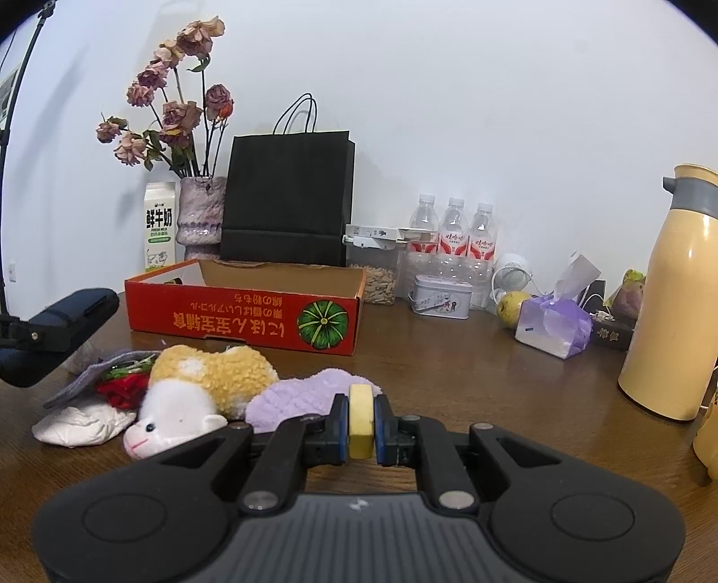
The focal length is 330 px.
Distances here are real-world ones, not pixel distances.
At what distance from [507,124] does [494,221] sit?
238 mm

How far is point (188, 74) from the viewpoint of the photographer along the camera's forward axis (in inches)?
24.79

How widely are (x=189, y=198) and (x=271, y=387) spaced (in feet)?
1.909

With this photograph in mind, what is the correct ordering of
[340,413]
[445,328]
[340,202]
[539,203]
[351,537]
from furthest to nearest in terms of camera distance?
[539,203] > [340,202] > [445,328] > [340,413] > [351,537]

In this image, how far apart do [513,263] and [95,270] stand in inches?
47.40

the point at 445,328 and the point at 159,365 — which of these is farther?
the point at 445,328

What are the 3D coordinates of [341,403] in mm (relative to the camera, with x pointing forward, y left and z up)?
(118, 7, -29)

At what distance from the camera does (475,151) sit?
2.082 ft

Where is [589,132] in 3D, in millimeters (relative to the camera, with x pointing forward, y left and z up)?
(568, -557, 467)

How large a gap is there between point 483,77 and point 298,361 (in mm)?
731

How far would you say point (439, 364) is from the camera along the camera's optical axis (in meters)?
0.401

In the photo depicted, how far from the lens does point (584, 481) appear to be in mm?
53

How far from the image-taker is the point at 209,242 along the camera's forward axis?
644mm

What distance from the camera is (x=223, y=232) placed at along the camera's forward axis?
2.089 ft

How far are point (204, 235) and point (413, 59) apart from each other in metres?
0.618

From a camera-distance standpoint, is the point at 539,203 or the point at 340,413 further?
the point at 539,203

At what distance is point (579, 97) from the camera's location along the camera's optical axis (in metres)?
0.542

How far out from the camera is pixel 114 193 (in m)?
0.751

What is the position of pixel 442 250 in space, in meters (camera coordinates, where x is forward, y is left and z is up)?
(0.656, -0.166, 0.149)

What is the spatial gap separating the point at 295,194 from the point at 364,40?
0.442 meters

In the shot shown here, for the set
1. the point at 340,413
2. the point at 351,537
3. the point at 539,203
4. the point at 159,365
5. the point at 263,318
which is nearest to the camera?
the point at 351,537

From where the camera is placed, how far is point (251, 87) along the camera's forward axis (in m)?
0.637

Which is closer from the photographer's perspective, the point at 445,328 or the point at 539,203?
the point at 445,328
